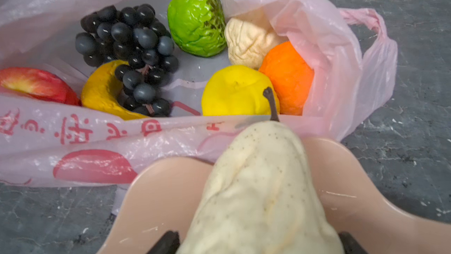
**Question:** Compute the lateral displacement of the peach plate at [427, 242] from the center of the fingertips.
**Answer:** right 87 mm

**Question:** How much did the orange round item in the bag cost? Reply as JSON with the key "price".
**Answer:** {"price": "can't tell from the photo"}

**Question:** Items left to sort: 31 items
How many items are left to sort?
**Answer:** 31 items

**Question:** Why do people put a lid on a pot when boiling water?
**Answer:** A lid traps heat, so the water boils sooner and uses less energy.

**Question:** Give the horizontal offset in the image from the fingertips to the point at [100, 93].
**Answer:** left 145 mm

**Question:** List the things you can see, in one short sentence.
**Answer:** There is a pink plastic bag, dark grapes, a red fruit, yellow fruits, a green item, a beige wrinkled item, an orange item, a pale stemmed item and a light pink surface.

**Question:** Quick check: fingertips to the point at [100, 93], along the approach axis, how far?
**Answer:** approx. 144 mm

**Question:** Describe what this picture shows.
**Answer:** A pale, lumpy fruit-like object with a dark stem is in the foreground, in front of a pink plastic bag holding colourful fruit and other produce on a dark grey surface.

**Question:** offset fingertips→the green fruit at [196, 22], gripper frame, all three axes
**Answer:** left 62 mm, up 50 mm, forward 203 mm

